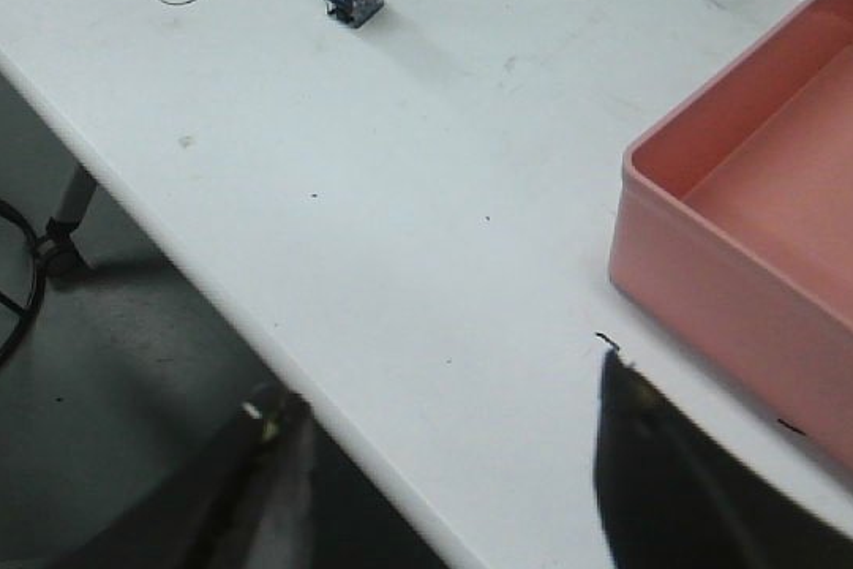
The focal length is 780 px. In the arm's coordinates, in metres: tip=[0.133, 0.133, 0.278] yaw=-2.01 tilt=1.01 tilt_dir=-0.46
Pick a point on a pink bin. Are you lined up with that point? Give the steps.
Pink bin: at (781, 226)
Where the gripper would land, going straight down: below the image
Gap right in the image ≈ 0.202 m
Gap up in the image ≈ 0.228 m
Image right, in the arm's axes = (cos(yaw), sin(yaw)) = (cos(-2.01), sin(-2.01)) = (-0.425, -0.905)
Image up, in the arm's axes = (-sin(yaw), cos(yaw)) = (0.905, -0.425)
Move = gap right · image right + gap up · image up = 0.202 · (-0.425, -0.905) + 0.228 · (0.905, -0.425) = (0.120, -0.280) m
Target = tip + move = (0.133, 0.133) + (0.120, -0.280) = (0.253, -0.147) m
Length of the move = √(0.120² + (-0.280)²) = 0.305 m
Lined up (within 0.02 m)? 0.305 ≥ 0.02, so no
